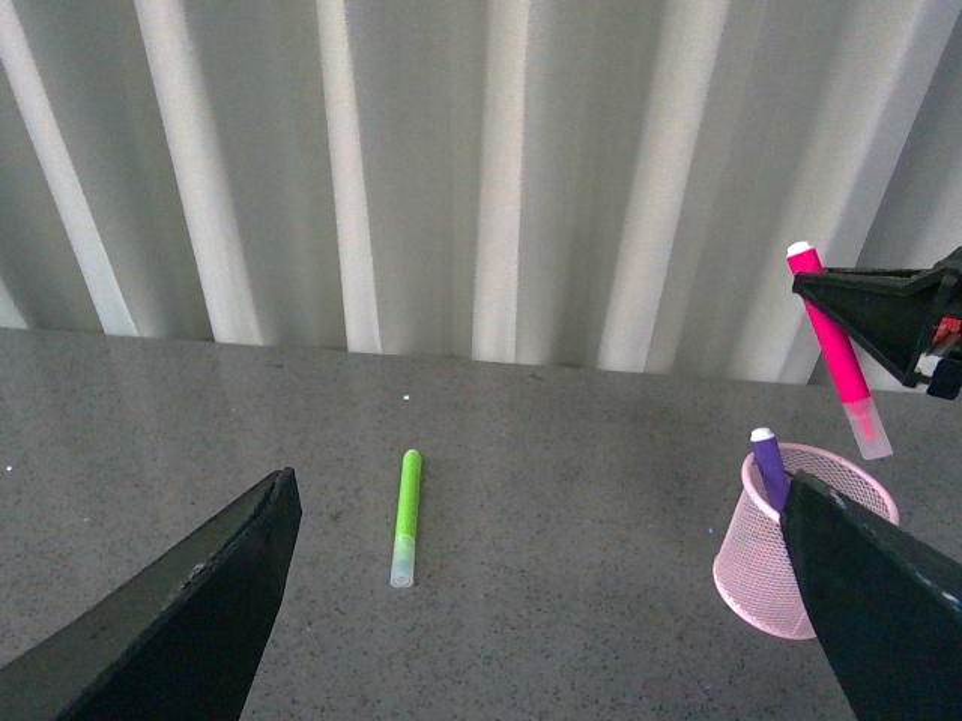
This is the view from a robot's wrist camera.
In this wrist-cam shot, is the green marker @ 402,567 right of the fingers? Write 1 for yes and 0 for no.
0

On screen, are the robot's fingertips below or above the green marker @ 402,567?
above

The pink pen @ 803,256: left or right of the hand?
right

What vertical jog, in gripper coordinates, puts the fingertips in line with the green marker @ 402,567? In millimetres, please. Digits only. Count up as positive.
-261

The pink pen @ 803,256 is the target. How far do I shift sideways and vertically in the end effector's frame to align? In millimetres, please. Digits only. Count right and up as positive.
(156, -33)

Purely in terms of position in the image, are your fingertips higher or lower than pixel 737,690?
higher

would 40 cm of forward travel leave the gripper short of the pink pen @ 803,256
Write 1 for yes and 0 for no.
0

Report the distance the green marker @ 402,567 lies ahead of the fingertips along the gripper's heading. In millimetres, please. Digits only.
217

